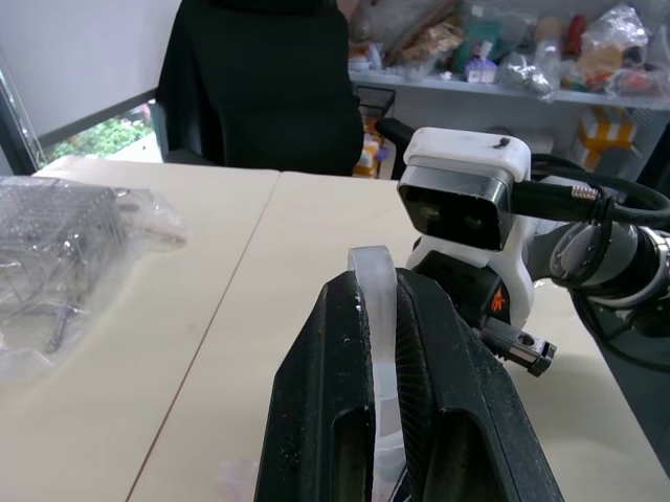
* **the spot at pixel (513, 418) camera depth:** 2.4 in
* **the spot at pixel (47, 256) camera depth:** 13.5 in
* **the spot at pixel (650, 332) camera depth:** 11.8 in
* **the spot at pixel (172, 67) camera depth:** 40.1 in
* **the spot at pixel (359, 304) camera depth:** 3.1 in
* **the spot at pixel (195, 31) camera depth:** 38.4 in
